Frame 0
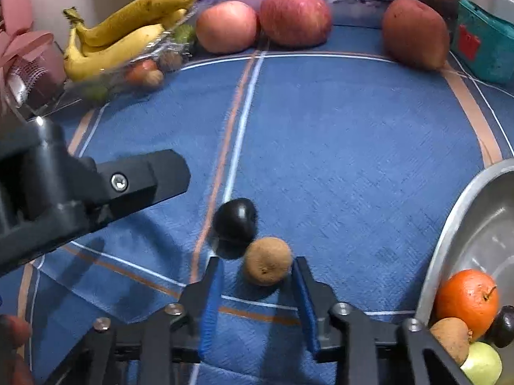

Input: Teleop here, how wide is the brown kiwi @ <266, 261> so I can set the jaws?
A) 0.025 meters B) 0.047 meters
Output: A
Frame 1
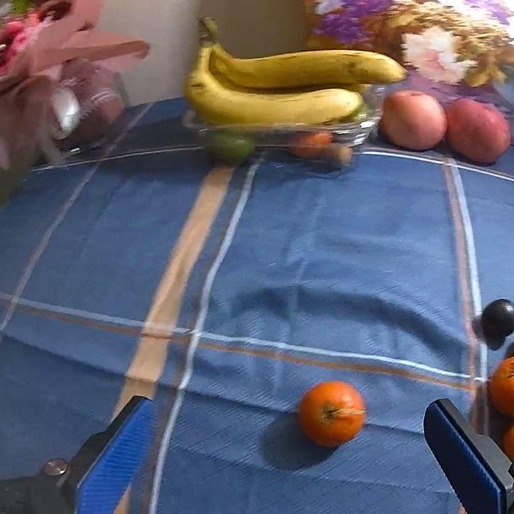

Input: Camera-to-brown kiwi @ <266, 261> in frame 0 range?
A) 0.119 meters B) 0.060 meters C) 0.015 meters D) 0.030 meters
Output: A
